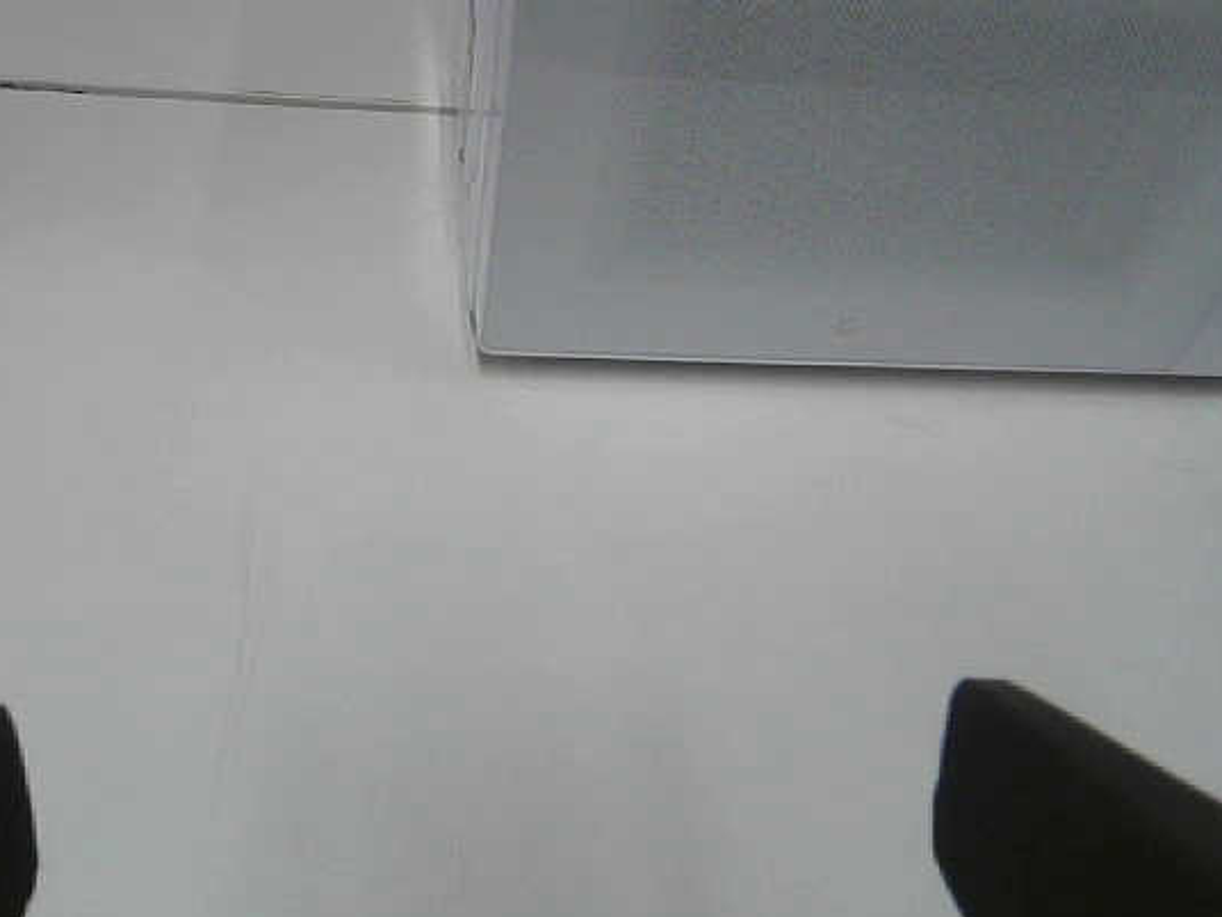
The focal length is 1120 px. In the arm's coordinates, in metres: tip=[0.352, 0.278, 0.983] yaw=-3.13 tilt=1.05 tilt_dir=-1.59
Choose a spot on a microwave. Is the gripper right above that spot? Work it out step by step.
Microwave: pixel (844, 185)
Going straight down, the gripper lands: below the picture
Offset right in the picture ≈ 0.159 m
Offset up in the picture ≈ 0.354 m
Picture right, in the arm's axes = (cos(yaw), sin(yaw)) = (cos(-3.13), sin(-3.13)) = (-1.000, -0.012)
Picture up, in the arm's axes = (-sin(yaw), cos(yaw)) = (0.012, -1.000)
Move = offset right × picture right + offset up × picture up = 0.159 × (-1.000, -0.012) + 0.354 × (0.012, -1.000) = (-0.155, -0.356) m
Goal = tip + move = (0.352, 0.278) + (-0.155, -0.356) = (0.197, -0.078) m
Length of the move = √((-0.155)² + (-0.356)²) = 0.388 m
Lined up (within 0.02 m)? 0.388 ≥ 0.02, so no
